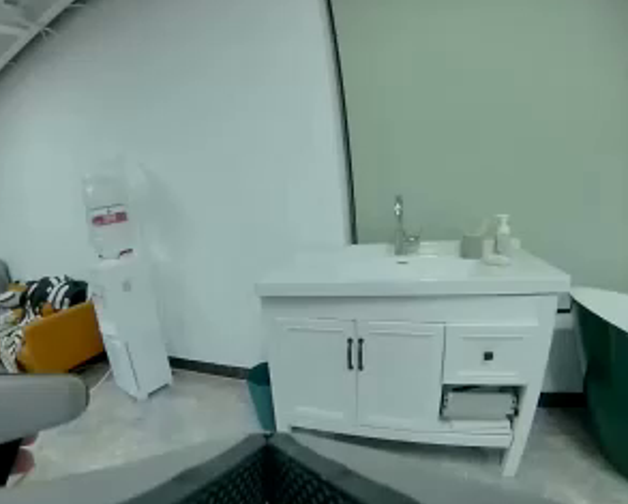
Operator: At what distance from the camera does the cabinet near (404, 367) appear?
(A) 3.5 feet
(B) 15.8 feet
(C) 9.5 feet
(D) 5.7 feet
Robot: (A) 3.5 feet
Operator: What is the distance between the camera and the surface at (236, 228)?
(A) 5.5 feet
(B) 3.5 feet
(C) 8.7 feet
(D) 13.7 feet
Robot: (A) 5.5 feet
Operator: Straight-line distance, the surface at (236, 228) to the cabinet near (404, 367)?
(A) 3.5 feet
(B) 1.0 feet
(C) 1.9 feet
(D) 6.6 feet
Robot: (A) 3.5 feet
Operator: Let me know how far beyond the surface at (419, 28) the surface at (161, 230) sits along the viewing direction.
(A) 2.3 feet
(B) 0.9 feet
(C) 3.8 feet
(D) 1.5 feet
Robot: (D) 1.5 feet
Operator: Which is at less depth: the surface at (509, 161) or the surface at (116, 106)?
(A) the surface at (116, 106)
(B) the surface at (509, 161)
Robot: (B) the surface at (509, 161)
Operator: Please tell me the depth of the surface at (331, 221) as seen from the camera.
(A) 7.5 feet
(B) 11.2 feet
(C) 5.0 feet
Robot: (C) 5.0 feet
Operator: Quick one: depth of the surface at (264, 140)?
(A) 1.2 feet
(B) 5.0 feet
(C) 3.1 feet
(D) 1.9 feet
Robot: (B) 5.0 feet
Operator: Distance of the surface at (116, 106) relative to the surface at (161, 230)?
(A) 2.9 feet
(B) 4.6 feet
Robot: (A) 2.9 feet
